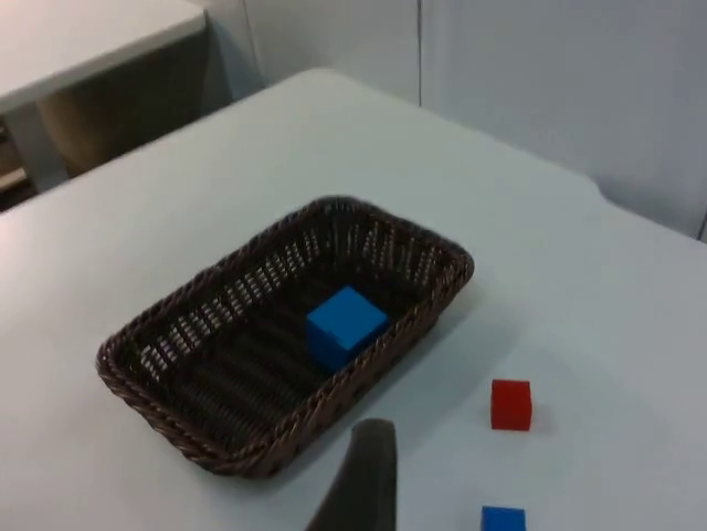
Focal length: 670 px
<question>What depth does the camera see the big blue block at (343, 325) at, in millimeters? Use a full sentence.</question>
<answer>The z-distance from the camera to the big blue block at (343, 325) is 542 mm.</answer>
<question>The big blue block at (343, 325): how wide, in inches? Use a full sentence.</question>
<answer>To fit around the big blue block at (343, 325), the fingers should spread 2.7 in.</answer>
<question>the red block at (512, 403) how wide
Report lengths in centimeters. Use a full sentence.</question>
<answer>The red block at (512, 403) measures 3.0 cm across.</answer>
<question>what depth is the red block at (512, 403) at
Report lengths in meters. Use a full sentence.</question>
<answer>The camera is separated from the red block at (512, 403) by 0.520 m.</answer>
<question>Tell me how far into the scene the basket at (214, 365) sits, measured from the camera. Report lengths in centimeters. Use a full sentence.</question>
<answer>From where the picture was taken, the basket at (214, 365) is about 59.2 cm away.</answer>
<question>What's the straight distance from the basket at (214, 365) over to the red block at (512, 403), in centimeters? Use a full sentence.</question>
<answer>The red block at (512, 403) lies at a distance from the basket at (214, 365) of about 25.5 cm.</answer>
